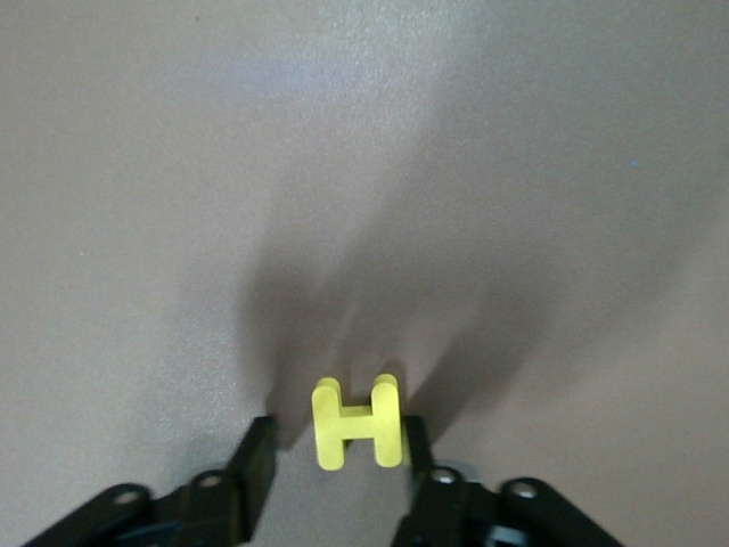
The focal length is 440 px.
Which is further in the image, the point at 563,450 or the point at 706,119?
the point at 563,450

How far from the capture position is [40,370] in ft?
0.519

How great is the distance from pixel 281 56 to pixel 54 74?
0.240 ft

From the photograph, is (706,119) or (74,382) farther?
(74,382)

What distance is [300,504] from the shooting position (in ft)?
0.547

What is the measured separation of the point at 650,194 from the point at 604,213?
0.016 m

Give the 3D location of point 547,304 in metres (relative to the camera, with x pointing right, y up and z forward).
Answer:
(0.062, -0.010, 0.150)

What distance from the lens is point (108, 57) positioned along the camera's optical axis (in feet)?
0.452

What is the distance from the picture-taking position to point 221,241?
0.148 m

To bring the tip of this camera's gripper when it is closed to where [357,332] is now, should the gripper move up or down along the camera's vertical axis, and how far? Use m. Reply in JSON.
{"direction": "up", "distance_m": 0.040}

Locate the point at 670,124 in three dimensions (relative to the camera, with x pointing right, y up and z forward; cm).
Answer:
(9.6, 4.8, 13.8)

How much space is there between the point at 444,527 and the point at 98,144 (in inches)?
5.90

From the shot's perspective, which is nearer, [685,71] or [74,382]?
[685,71]

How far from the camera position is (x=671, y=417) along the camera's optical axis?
15.7 cm

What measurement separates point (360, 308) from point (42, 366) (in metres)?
0.117

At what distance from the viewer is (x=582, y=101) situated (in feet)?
0.451

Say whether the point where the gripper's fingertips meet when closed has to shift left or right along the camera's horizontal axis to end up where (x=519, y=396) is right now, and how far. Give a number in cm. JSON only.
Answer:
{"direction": "right", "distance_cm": 6.5}

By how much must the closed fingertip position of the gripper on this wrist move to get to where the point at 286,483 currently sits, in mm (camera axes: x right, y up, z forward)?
(-20, -19, 1)

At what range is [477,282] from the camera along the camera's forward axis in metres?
0.149

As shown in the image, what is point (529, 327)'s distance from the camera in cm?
15.1

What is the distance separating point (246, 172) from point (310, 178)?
2.1 cm

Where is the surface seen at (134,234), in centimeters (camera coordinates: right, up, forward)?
(-7.8, 1.4, 14.8)

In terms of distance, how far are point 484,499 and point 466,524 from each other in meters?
0.012

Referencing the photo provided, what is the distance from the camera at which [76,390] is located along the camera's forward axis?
160mm

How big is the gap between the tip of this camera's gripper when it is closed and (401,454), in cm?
2.5
